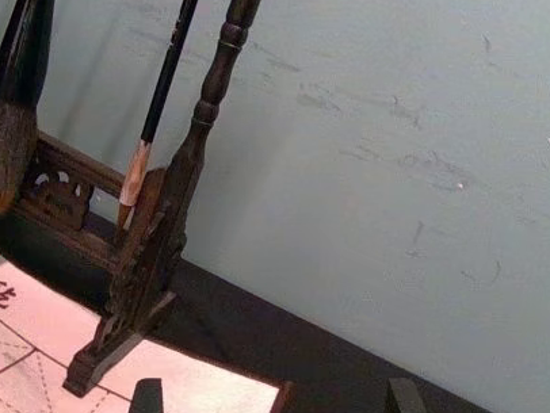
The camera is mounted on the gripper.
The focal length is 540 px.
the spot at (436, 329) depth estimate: 41.1 centimetres
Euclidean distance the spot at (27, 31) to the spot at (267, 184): 20.1 centimetres
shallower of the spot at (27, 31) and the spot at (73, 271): The spot at (27, 31)
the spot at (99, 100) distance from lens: 42.6 centimetres
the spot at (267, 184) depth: 41.2 centimetres
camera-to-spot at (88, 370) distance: 27.9 centimetres
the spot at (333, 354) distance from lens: 40.4 centimetres
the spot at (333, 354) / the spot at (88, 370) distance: 19.3 centimetres
